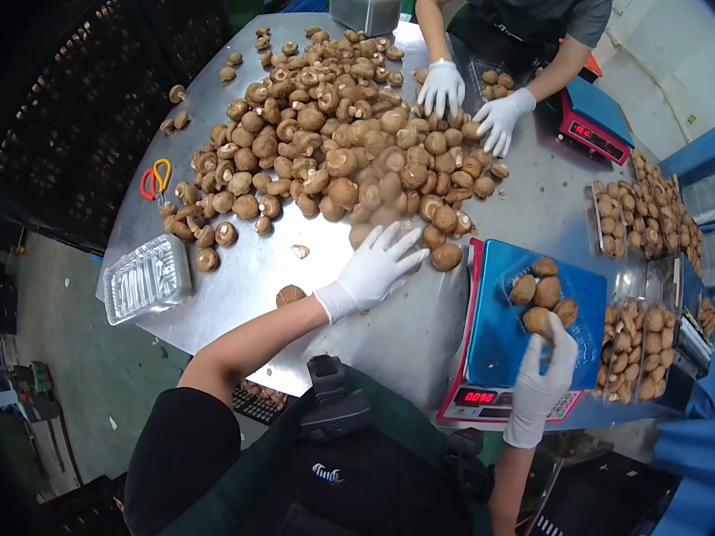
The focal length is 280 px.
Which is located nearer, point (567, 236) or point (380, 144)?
point (380, 144)

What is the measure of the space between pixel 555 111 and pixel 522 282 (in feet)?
2.084

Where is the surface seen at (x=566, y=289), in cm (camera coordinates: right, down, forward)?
(33.6, 3.4, 35.0)

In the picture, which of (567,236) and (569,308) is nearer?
(569,308)

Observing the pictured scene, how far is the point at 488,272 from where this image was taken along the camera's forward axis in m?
0.375

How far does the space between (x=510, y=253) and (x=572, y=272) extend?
0.118 meters

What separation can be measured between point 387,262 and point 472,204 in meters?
0.244

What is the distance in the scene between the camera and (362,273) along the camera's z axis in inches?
15.87

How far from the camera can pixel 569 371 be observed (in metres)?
0.230

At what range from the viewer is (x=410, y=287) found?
48.1cm

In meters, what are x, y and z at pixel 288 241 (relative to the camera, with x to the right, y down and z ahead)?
(-0.127, -0.049, 0.496)

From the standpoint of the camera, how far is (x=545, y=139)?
545 millimetres

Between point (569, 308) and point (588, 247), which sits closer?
point (569, 308)

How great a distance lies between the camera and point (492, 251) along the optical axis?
0.380 meters

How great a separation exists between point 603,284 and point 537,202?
0.810 feet

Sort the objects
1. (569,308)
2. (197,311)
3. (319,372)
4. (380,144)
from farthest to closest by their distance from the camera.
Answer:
(197,311)
(380,144)
(569,308)
(319,372)

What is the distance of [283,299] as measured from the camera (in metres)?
0.438

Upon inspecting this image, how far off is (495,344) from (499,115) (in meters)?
0.475

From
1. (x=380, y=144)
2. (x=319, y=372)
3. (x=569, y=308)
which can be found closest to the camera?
(x=319, y=372)

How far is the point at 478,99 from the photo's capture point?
1.890 ft

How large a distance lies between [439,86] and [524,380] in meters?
0.563

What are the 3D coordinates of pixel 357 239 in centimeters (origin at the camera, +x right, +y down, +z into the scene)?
(0.1, -5.0, 47.8)

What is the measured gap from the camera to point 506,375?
344 millimetres
